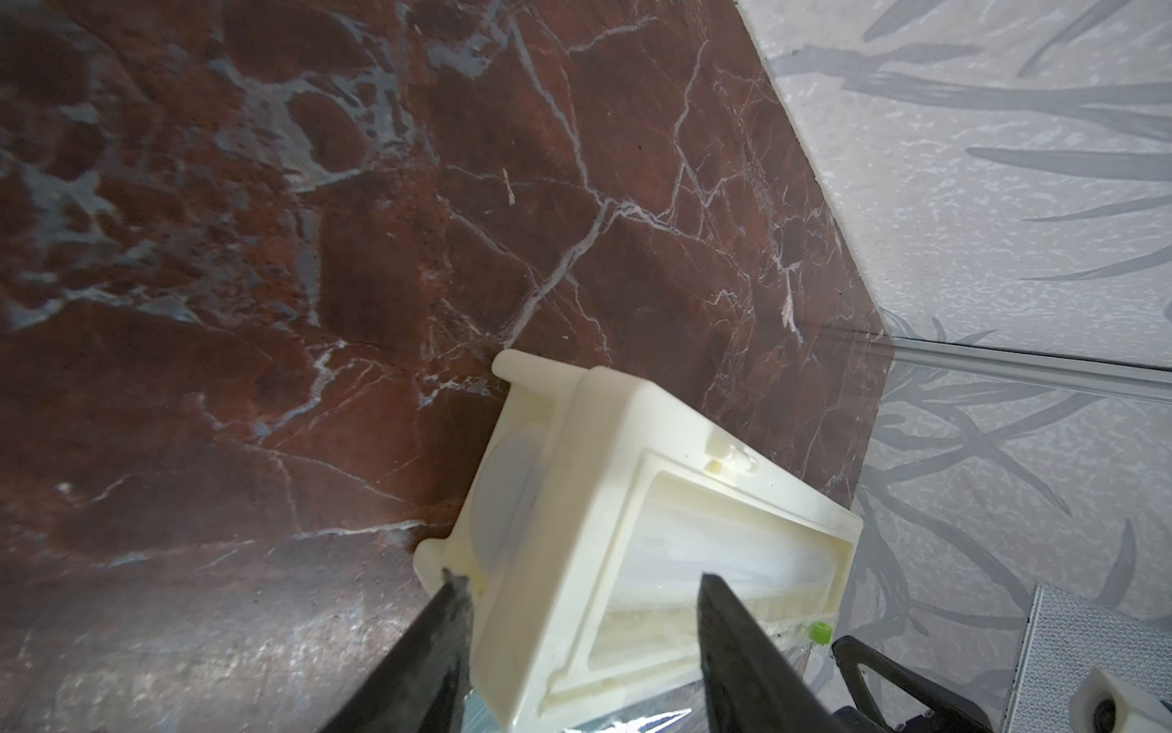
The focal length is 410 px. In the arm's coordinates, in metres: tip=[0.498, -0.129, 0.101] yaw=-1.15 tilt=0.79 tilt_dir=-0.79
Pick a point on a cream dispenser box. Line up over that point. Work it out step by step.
Cream dispenser box: at (590, 482)
Where the gripper would land: (554, 572)
Offset right in the picture: about 0.012 m
Offset up in the picture: about 0.019 m
Picture right, in the arm's axes = (cos(yaw), sin(yaw)) = (cos(-1.15), sin(-1.15)) = (0.408, -0.913)
Picture up, in the arm's axes = (-sin(yaw), cos(yaw)) = (0.913, 0.408)
Move = offset right * picture right + offset up * picture up = 0.012 * (0.408, -0.913) + 0.019 * (0.913, 0.408) = (0.022, -0.003) m
New position = tip + move = (0.498, -0.129) + (0.022, -0.003) = (0.520, -0.132) m
Distance to move = sqrt(0.022^2 + (-0.003)^2) = 0.022 m
Lined up before the move (within 0.02 m)? 0.022 >= 0.02, so no
